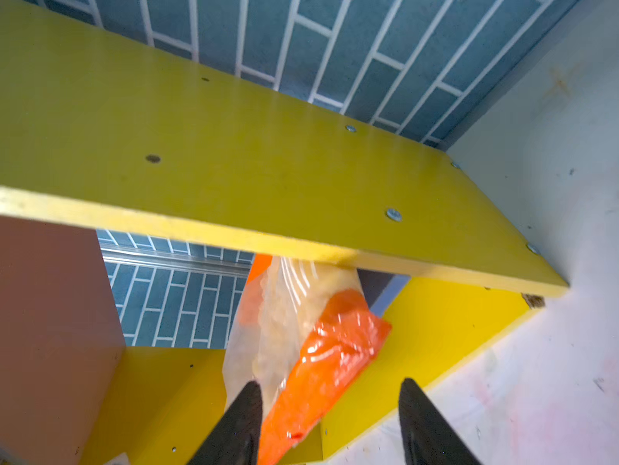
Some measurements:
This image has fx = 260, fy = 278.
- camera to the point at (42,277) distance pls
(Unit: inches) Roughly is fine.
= 11
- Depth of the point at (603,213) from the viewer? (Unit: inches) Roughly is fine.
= 7
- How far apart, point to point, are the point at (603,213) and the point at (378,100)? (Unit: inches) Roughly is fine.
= 9
